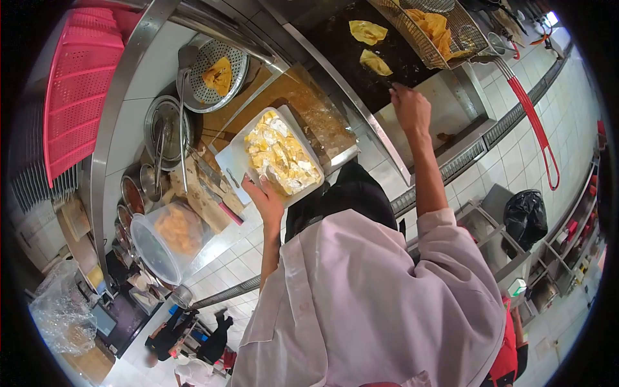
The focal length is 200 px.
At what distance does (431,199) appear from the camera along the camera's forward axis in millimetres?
361

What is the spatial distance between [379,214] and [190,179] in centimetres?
64.9

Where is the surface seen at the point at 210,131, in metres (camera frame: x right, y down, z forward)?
(-0.327, -0.203, 0.573)

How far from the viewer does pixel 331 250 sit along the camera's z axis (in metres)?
0.290

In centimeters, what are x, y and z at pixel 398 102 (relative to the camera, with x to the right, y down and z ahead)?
(20.7, -21.3, 39.6)

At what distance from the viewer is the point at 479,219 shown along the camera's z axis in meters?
1.165

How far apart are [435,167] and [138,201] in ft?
3.721

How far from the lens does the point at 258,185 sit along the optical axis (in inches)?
21.02

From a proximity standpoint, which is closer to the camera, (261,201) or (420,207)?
(420,207)

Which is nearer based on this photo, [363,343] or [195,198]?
[363,343]

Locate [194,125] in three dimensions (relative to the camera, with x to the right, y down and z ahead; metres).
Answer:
(-0.386, -0.227, 0.553)

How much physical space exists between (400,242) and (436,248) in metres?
0.085

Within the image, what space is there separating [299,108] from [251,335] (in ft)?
1.717

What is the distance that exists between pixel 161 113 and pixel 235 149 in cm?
38.1

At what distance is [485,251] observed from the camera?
3.010ft

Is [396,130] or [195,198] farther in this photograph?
[195,198]

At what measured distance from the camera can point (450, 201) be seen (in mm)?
1327

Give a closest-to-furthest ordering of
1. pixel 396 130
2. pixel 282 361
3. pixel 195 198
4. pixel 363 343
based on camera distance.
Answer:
pixel 363 343
pixel 282 361
pixel 396 130
pixel 195 198

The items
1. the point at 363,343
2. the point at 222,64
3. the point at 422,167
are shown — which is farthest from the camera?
the point at 222,64

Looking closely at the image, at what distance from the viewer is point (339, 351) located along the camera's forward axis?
153 millimetres

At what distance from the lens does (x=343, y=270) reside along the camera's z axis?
0.249m

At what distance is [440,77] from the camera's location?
45.7 centimetres

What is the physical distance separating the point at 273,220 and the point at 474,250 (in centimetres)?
45.2
